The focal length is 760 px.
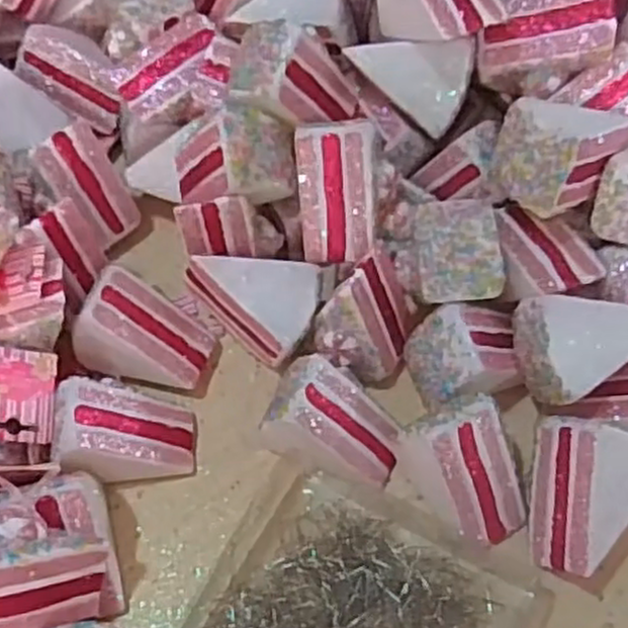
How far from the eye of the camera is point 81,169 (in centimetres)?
59.1

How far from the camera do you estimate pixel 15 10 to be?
696mm

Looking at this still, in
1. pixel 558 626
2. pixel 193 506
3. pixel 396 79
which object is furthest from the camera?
pixel 396 79

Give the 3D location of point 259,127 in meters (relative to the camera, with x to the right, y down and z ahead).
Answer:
(-0.037, -0.124, 0.542)

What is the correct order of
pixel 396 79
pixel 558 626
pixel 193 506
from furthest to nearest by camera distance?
1. pixel 396 79
2. pixel 193 506
3. pixel 558 626

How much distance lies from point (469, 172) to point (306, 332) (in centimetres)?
16.4

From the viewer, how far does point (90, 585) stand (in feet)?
1.440

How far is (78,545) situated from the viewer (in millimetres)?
428

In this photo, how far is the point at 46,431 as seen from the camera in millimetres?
485

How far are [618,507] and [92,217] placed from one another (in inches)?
17.00

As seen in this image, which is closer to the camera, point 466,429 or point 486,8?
point 466,429

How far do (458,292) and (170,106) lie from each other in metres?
0.274

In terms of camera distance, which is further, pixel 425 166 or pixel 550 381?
pixel 425 166

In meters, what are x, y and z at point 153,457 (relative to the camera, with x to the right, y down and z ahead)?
(-0.106, 0.096, 0.495)

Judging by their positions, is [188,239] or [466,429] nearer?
[466,429]

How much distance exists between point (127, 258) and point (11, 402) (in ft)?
0.577

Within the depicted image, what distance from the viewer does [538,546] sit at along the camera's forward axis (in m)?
0.462

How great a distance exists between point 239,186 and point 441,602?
0.984ft

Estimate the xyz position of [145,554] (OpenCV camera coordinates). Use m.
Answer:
(-0.111, 0.159, 0.484)

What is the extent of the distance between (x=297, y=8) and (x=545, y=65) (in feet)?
0.621

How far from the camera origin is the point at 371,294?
0.498 m

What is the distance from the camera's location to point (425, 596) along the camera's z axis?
0.450 m

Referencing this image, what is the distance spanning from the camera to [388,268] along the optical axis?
1.697ft
